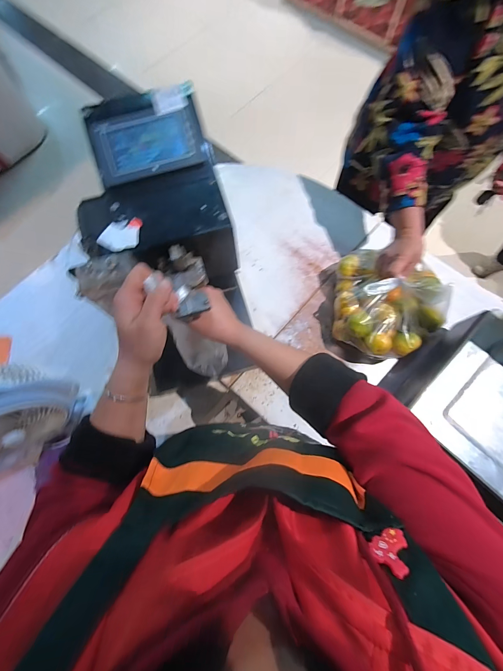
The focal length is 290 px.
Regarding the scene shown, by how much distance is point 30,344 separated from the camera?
2.411 ft

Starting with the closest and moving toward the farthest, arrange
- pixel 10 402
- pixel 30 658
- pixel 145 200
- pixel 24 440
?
pixel 30 658 → pixel 145 200 → pixel 10 402 → pixel 24 440

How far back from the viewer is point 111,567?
0.21m

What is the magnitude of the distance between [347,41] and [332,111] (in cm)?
40.8

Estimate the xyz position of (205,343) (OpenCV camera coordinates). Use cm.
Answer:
(-8.2, 1.4, 51.8)

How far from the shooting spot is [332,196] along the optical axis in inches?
32.31

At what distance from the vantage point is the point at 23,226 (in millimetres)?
1845

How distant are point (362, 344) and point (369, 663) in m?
0.54

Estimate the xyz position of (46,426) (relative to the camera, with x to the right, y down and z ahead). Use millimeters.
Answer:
(-432, 192, 605)

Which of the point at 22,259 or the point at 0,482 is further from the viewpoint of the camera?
the point at 22,259

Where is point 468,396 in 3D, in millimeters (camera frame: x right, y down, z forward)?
(391, 110, 518)

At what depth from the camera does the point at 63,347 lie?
2.399ft

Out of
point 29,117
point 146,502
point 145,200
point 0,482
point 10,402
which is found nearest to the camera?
point 146,502

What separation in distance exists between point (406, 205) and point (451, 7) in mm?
296

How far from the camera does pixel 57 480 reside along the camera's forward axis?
0.35m

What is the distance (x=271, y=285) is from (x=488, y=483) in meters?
0.59

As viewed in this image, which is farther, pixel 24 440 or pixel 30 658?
pixel 24 440

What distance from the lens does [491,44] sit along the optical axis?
0.48m

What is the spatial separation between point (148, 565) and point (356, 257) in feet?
2.21

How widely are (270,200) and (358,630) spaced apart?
2.866ft

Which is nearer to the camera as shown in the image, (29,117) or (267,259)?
(267,259)

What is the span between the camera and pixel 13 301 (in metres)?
0.77

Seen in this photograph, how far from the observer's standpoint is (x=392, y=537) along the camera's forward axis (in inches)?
8.23
